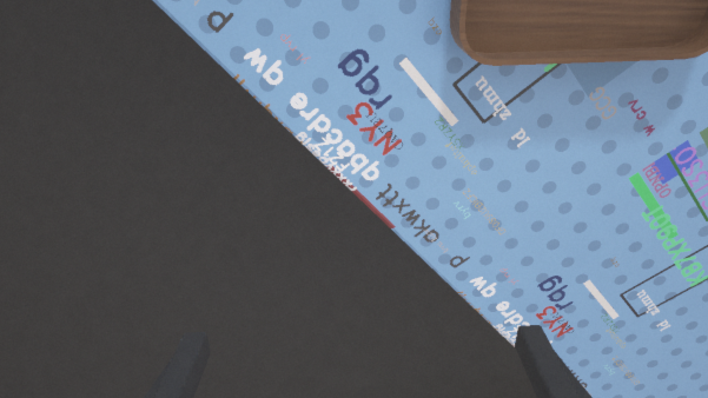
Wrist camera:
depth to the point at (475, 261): 22 cm
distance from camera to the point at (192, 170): 112 cm
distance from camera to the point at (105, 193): 114 cm
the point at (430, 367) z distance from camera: 150 cm
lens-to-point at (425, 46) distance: 17 cm
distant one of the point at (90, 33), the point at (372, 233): the point at (372, 233)
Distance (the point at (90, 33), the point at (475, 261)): 104 cm
